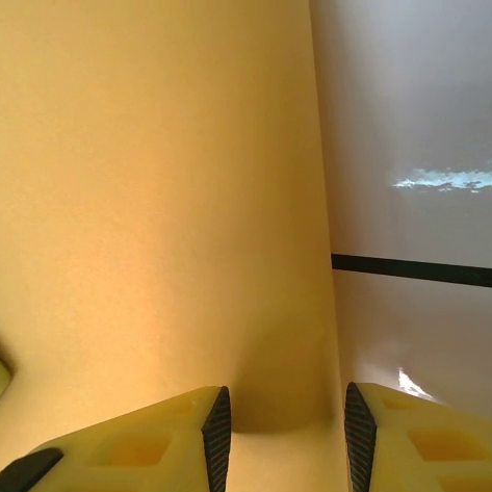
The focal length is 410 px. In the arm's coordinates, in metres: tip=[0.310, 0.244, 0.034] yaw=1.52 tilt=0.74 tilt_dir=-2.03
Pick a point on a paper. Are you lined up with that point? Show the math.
Paper: pixel (134, 208)
Spot straight below the gripper: (328, 378)
Error right in the picture ~ -0.054 m
Error up in the picture ~ 0.043 m
Picture right, in the arm's axes = (cos(yaw), sin(yaw)) = (cos(1.52), sin(1.52)) = (0.051, 0.999)
Picture up, in the arm's axes = (-sin(yaw), cos(yaw)) = (-0.999, 0.051)
Move = error right * picture right + error up * picture up = -0.054 * (0.051, 0.999) + 0.043 * (-0.999, 0.051) = (-0.046, -0.052) m
Target = tip + move = (0.310, 0.244) + (-0.046, -0.052) = (0.264, 0.192) m
Distance to move = sqrt((-0.046)**2 + (-0.052)**2) = 0.069 m
Lined up (within 0.02 m)? 0.069 >= 0.02, so no
